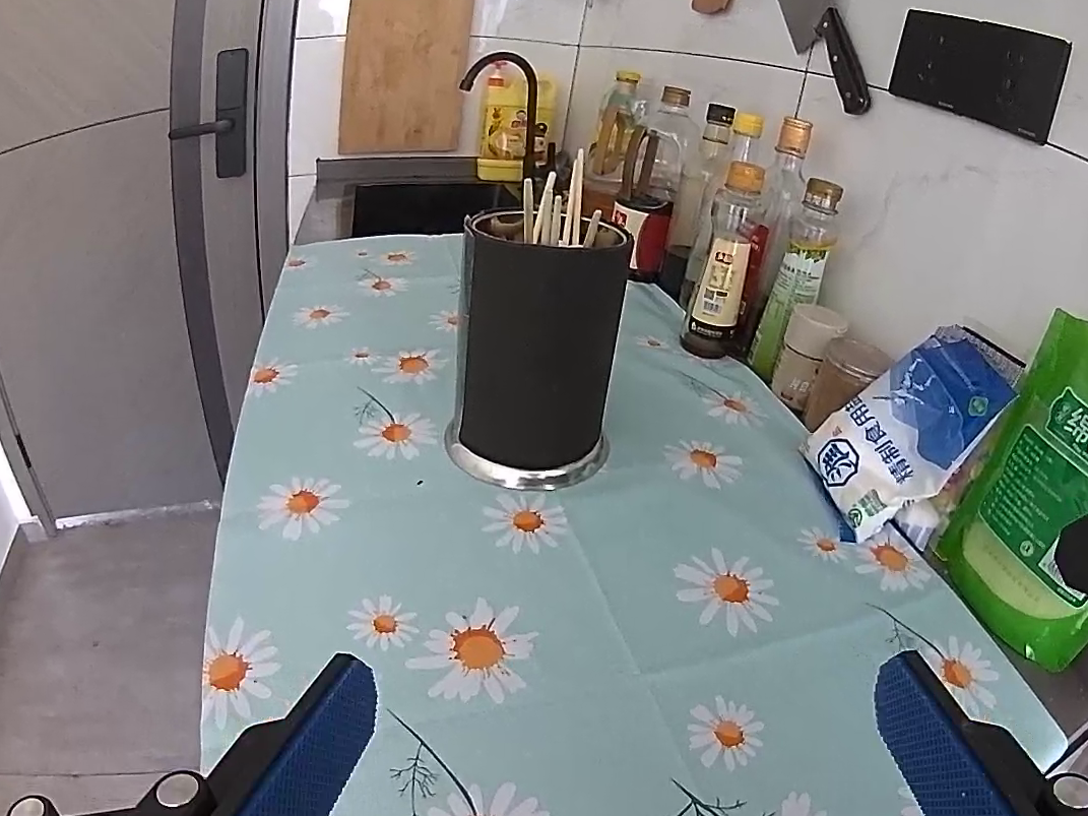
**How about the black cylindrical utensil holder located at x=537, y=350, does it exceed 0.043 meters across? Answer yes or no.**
Yes

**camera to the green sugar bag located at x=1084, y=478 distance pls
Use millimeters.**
~324 millimeters

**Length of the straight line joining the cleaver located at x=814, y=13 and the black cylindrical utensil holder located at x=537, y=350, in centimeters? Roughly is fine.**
~49 centimeters

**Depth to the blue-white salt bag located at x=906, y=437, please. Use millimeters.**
~440 millimeters

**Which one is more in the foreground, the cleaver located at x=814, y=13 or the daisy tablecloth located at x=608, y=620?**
The daisy tablecloth

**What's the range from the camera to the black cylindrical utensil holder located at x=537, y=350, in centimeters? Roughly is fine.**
~36 centimeters

